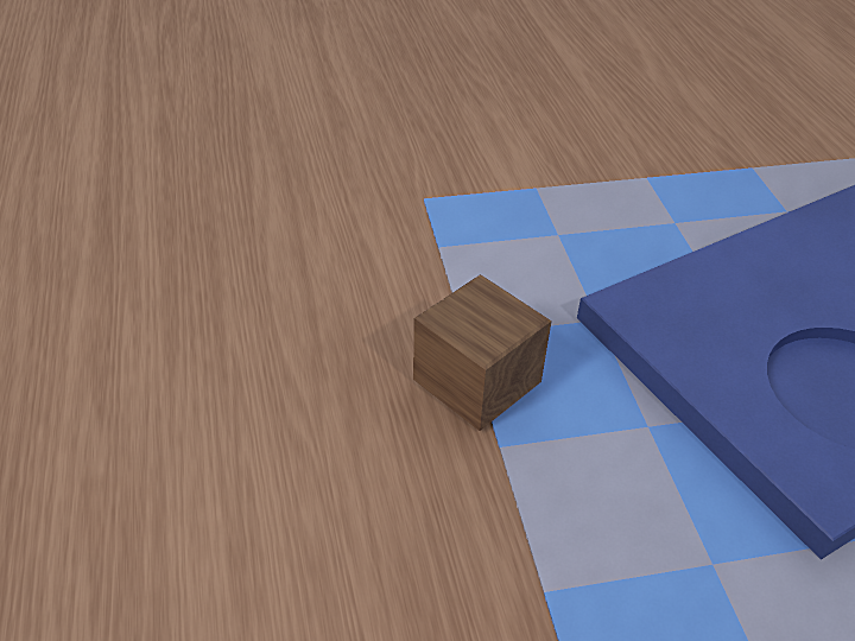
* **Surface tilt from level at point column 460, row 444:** 0 degrees
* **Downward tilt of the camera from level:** 44 degrees
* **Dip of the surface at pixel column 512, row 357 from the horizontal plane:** 89 degrees
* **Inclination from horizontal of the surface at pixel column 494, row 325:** 0 degrees
